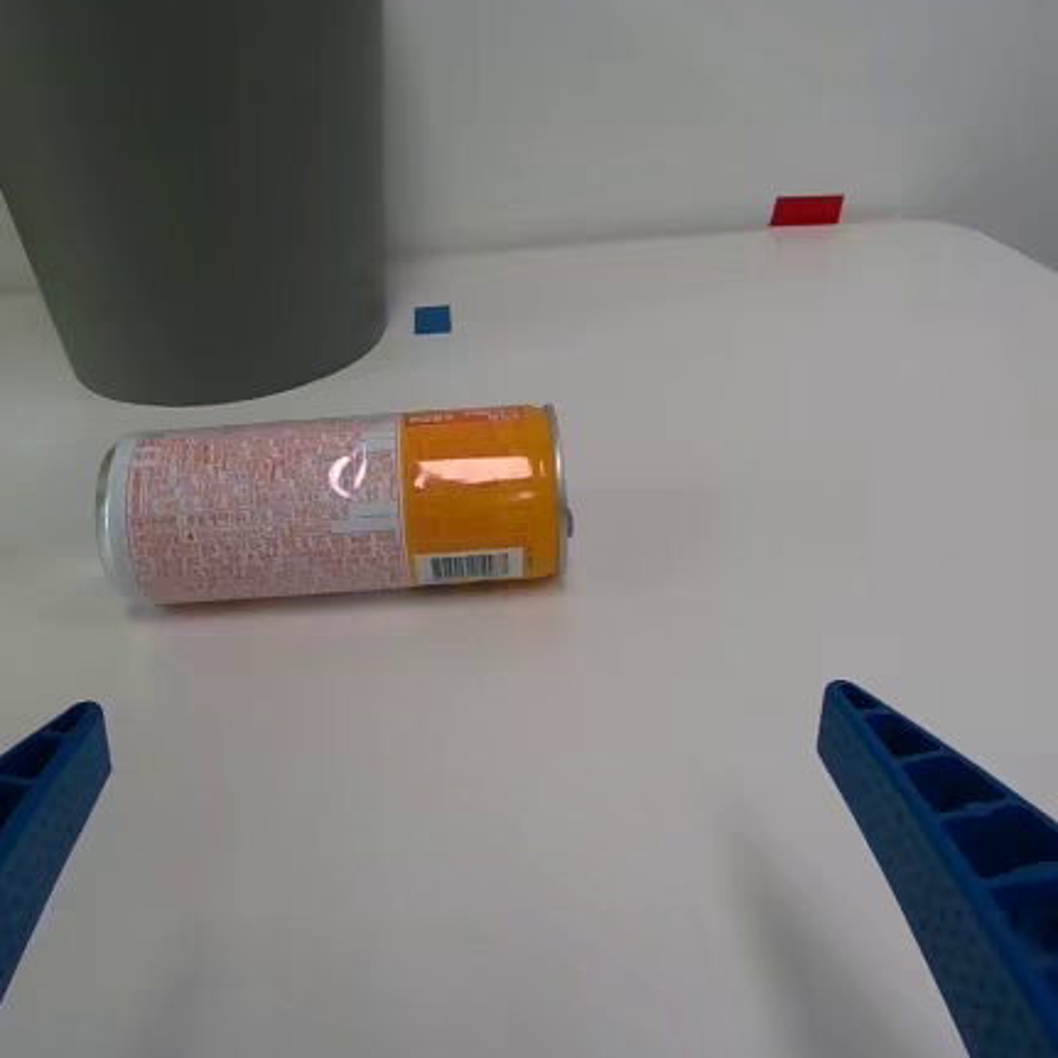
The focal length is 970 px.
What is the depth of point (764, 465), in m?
0.350
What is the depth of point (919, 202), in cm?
58.8
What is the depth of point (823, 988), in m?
0.183
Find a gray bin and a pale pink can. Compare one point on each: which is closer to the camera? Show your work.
Gray bin: at (173, 82), depth ≈ 34.9 cm
Pale pink can: at (337, 504), depth ≈ 27.0 cm
Depths: 27.0 < 34.9
Closer: pale pink can
